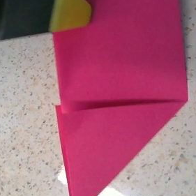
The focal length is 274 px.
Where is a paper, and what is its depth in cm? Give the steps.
Position in the image: (123, 58)
Endpoints: (59, 95), (186, 84)
Size in the image = √((186 − 59)² + (95 − 84)²) = 127 px
Actual size ≈ 9.5 cm
Depth = focal length × actual size ÷ size in the image = 274 × 9.5 ÷ 127 = 20.5 cm
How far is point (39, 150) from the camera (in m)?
0.260
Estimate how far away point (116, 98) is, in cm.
20.8
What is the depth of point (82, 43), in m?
0.213
